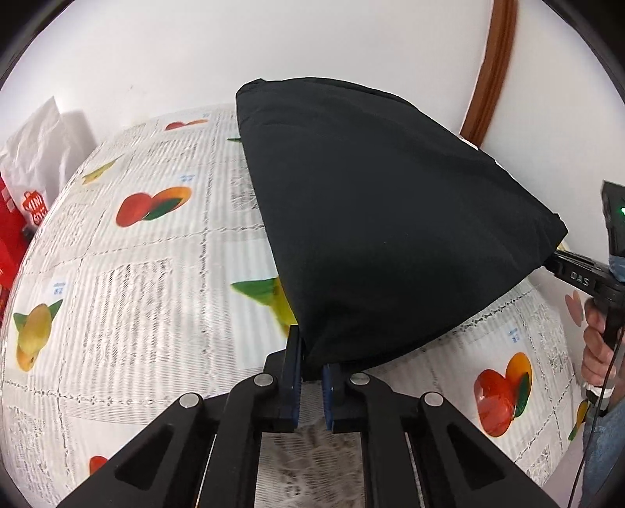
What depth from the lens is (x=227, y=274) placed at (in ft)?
0.543

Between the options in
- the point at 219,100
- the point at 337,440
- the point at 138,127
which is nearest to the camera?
the point at 337,440

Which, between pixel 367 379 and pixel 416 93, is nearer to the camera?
pixel 367 379

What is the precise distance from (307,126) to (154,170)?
0.670 feet

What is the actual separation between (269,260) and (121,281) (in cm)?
12.4

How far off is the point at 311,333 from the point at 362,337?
0.024 metres

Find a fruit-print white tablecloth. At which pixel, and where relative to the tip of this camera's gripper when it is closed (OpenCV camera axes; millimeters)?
[137,281], offset (-132, -26, 20)

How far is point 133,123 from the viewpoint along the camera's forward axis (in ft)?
1.120

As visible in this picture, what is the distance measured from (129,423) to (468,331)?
24.2 cm

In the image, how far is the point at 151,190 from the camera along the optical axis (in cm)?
21.6

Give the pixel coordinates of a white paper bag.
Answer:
(35, 149)

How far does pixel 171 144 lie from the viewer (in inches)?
11.07

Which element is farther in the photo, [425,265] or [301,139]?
[301,139]

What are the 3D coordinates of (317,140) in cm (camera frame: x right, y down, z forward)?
(0.7, -10.3, 17.0)

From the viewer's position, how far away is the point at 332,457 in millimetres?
101

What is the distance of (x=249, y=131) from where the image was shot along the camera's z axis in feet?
0.658

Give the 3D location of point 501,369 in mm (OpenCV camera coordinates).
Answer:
(157, 81, 137)

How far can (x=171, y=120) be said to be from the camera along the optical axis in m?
0.338

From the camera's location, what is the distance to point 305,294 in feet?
0.360

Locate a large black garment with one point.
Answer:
[383,219]
